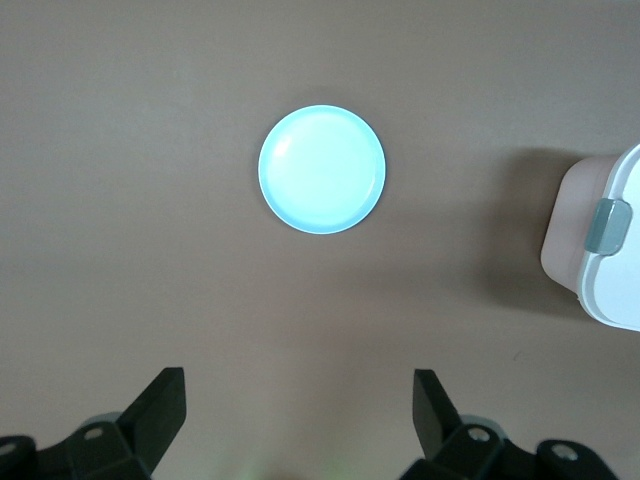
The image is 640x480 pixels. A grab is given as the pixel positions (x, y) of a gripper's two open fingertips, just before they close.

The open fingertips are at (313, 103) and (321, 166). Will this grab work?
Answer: Yes

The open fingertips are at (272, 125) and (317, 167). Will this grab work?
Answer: Yes

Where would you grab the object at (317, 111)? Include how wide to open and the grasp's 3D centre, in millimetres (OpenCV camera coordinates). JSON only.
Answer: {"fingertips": [[314, 105], [319, 167]], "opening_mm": 90, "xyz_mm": [-9, -159, 573]}

